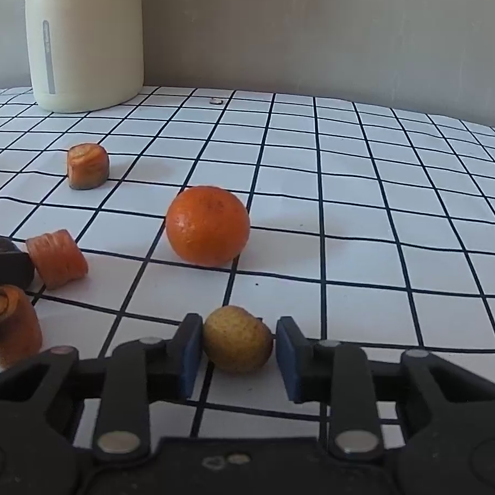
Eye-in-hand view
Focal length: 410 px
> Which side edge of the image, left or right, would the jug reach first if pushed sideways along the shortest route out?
left
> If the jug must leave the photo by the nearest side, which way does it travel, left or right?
left
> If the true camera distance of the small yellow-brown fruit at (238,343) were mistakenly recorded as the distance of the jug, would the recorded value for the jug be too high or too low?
too low
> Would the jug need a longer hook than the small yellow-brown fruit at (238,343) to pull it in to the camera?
yes
